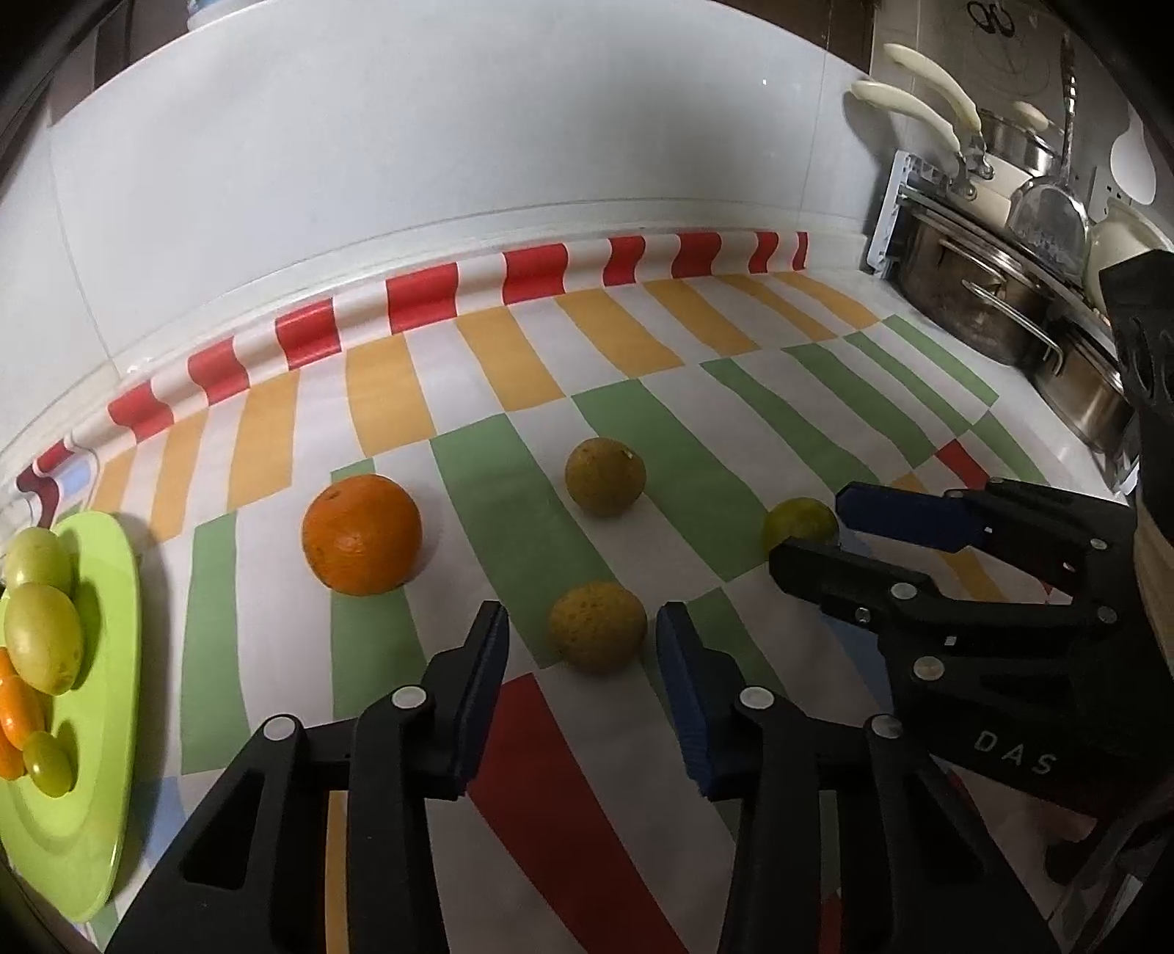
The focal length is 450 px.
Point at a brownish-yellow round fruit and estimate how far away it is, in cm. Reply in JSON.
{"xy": [604, 475], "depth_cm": 15.4}
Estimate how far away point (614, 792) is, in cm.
10.5
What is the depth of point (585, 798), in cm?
10.4
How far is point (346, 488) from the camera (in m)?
0.129
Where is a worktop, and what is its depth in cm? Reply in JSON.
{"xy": [513, 770], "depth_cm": 10.8}
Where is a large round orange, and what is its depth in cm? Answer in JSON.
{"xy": [362, 533], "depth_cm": 12.3}
